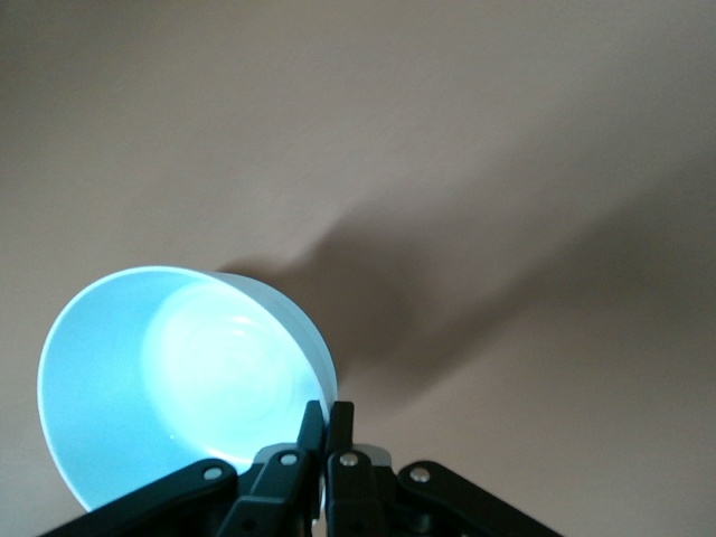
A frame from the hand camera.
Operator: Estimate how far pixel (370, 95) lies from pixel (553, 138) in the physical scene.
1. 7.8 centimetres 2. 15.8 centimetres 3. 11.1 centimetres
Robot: 3. 11.1 centimetres
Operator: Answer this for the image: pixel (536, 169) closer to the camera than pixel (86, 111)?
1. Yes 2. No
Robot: 1. Yes
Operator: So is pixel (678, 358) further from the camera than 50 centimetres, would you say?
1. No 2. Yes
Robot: 1. No
